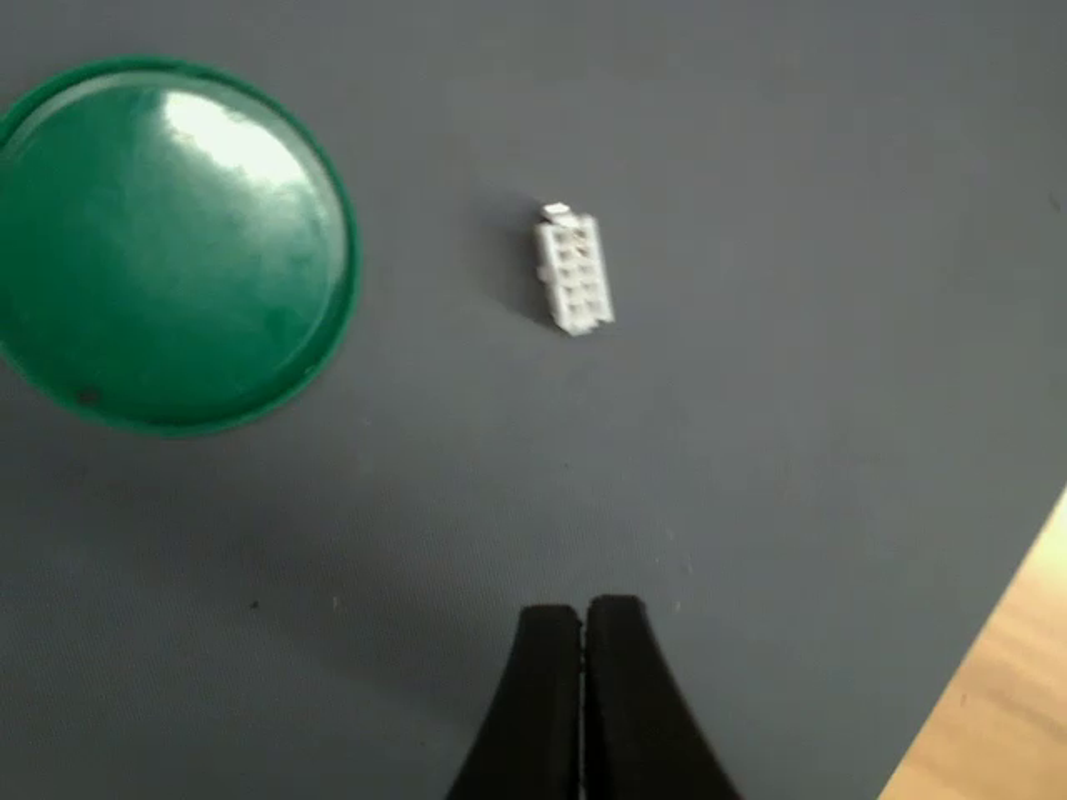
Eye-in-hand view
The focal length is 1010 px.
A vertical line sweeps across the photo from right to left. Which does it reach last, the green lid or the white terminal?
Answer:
The green lid.
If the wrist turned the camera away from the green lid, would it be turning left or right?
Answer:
Right.
